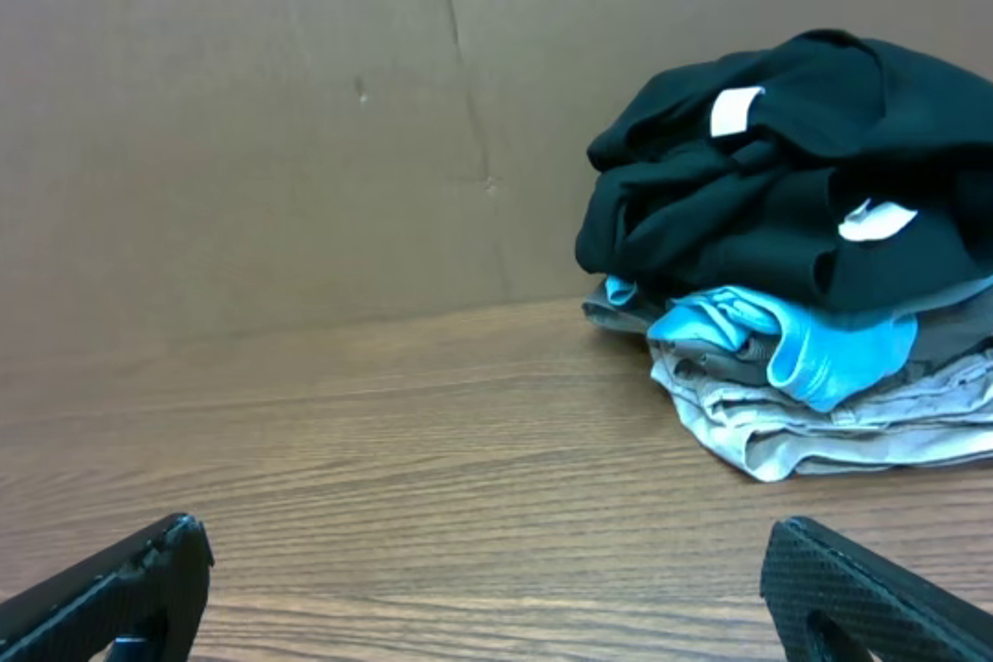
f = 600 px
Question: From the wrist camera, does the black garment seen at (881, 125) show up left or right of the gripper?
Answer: Hmm, right.

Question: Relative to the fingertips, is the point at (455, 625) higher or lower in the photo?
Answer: In the photo, the point at (455, 625) appears lower than the fingertips.

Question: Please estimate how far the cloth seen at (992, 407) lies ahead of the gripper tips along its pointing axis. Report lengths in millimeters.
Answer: 204 mm from the fingertips.

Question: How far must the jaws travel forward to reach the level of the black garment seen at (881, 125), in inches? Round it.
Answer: Roughly 10 in ahead of the tips.

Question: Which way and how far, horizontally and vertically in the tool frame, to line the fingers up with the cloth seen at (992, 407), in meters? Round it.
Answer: It's 0.27 m right and 0.10 m down.

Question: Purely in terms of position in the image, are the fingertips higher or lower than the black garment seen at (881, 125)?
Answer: In the image, the fingertips appear lower than the black garment seen at (881, 125).

